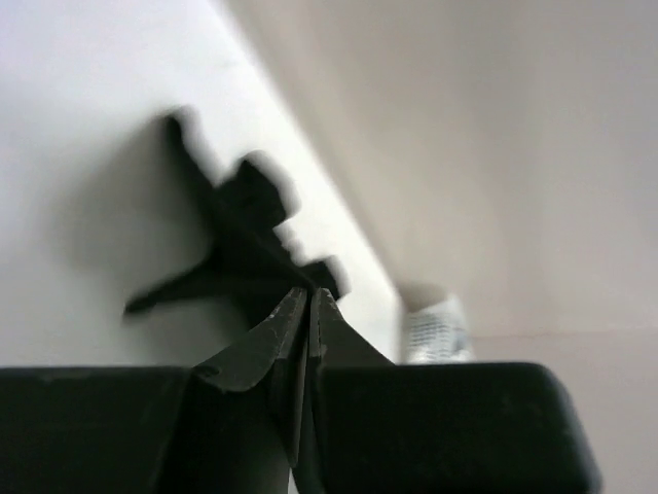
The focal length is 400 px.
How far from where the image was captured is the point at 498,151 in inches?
21.80

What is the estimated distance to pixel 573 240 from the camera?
66.5 cm

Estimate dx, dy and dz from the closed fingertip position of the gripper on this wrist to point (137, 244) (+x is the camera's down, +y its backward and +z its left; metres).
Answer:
(-0.023, -0.155, 0.136)

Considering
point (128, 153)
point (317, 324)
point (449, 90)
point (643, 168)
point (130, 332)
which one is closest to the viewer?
point (317, 324)

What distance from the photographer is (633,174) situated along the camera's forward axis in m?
0.545

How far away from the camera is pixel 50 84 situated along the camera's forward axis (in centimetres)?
26.3

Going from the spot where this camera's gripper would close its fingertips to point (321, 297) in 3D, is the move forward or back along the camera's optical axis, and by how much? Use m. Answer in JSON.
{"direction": "back", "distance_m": 0.023}

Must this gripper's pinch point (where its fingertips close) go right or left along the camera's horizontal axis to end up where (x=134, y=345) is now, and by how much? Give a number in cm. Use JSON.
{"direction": "left", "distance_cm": 13.1}

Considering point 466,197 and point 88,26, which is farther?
point 466,197

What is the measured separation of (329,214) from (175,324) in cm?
35.2

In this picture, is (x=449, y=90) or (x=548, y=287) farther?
(x=548, y=287)

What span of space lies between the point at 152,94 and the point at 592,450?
951 mm

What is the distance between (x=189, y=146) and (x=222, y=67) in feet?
0.441

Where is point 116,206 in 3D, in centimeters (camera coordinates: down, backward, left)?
(-3.4, -29.4, 15.1)

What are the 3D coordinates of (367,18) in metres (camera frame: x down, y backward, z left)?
(-0.263, -0.446, -0.052)

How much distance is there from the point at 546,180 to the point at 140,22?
54.7 centimetres

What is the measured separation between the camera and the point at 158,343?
12.13 inches

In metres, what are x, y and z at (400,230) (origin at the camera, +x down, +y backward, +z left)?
(-0.041, -0.720, -0.142)

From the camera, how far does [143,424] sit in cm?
3.1

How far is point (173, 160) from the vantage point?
35.1 cm

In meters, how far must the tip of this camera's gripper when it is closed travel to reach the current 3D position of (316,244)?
0.424

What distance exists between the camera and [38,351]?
0.232 metres

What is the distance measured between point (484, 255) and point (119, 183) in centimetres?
63.3

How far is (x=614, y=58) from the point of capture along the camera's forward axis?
0.435 m

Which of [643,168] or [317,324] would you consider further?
[643,168]

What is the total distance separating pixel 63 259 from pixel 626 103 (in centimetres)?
59.9

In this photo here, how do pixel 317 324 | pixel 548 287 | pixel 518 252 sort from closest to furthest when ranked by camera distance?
pixel 317 324, pixel 518 252, pixel 548 287
